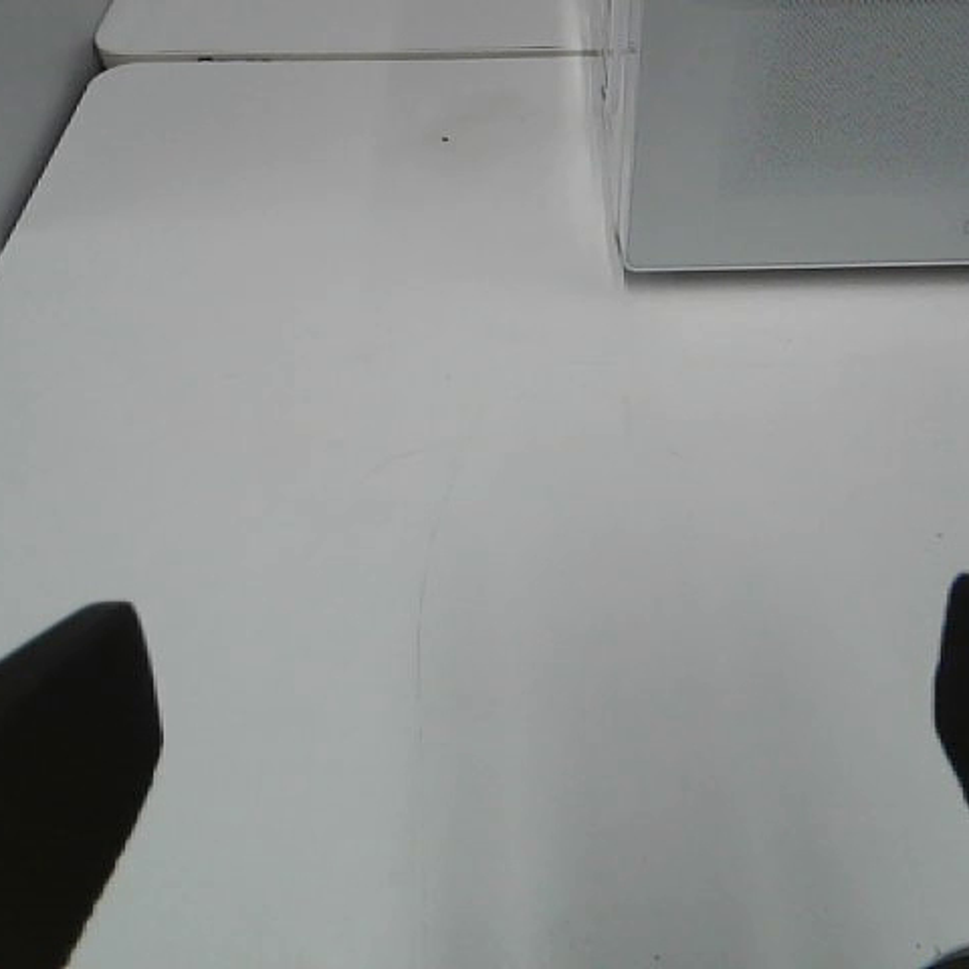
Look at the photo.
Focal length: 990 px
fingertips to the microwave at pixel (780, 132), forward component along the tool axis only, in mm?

381

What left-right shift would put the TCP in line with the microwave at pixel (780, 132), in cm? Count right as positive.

11

